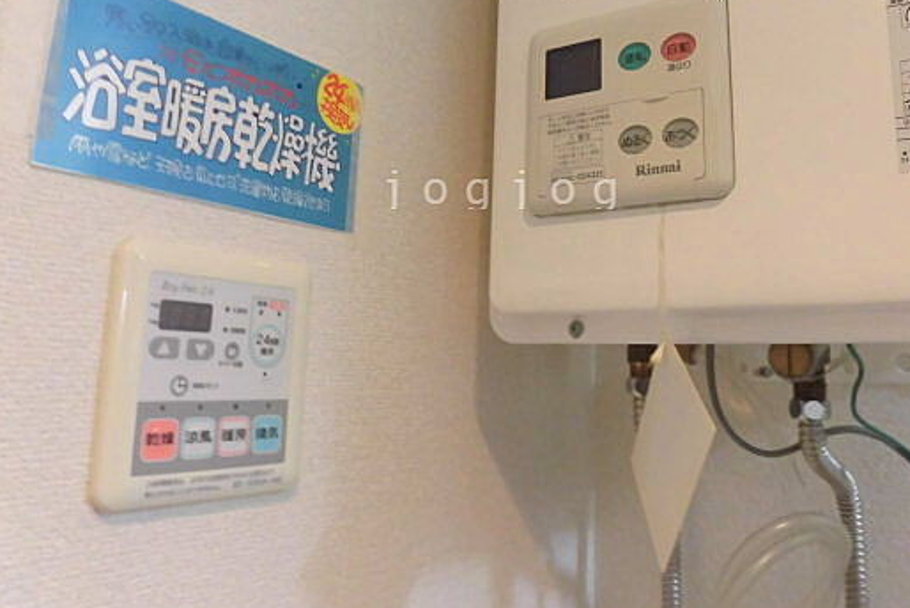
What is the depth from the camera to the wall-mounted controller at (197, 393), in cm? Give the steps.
Opposite edges: (180, 244), (180, 506)
Real span parallel to the image plane ≈ 13.0 cm
Apparent span = 506 − 244 = 262 px
Focal length ≈ 790 px
Distance from the camera = focal length × real span ÷ apparent span = 790 × 13.0 ÷ 262 = 39.2 cm
